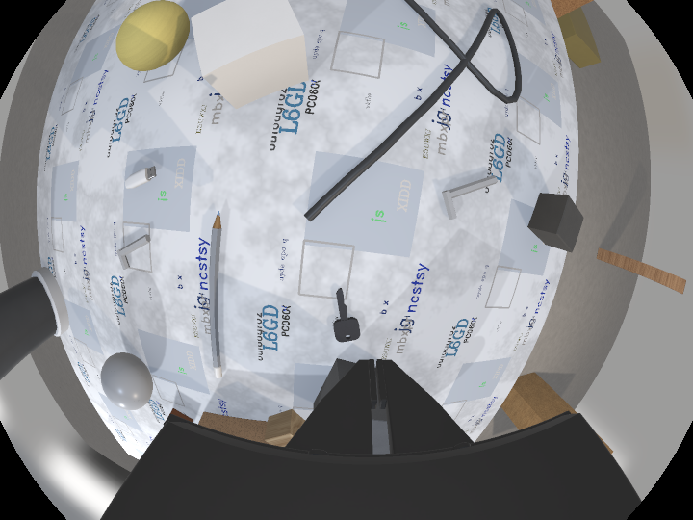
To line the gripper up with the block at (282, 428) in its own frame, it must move 11.2 centimeters down.
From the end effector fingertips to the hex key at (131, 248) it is 18.8 centimeters.
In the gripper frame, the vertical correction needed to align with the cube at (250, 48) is 14.6 centimeters up.
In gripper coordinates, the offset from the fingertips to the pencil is 10.5 centimeters left, 1.1 centimeters up and 4.4 centimeters forward.
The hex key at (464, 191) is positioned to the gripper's right.
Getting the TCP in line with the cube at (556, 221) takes 14.7 centimeters right and 6.7 centimeters up.
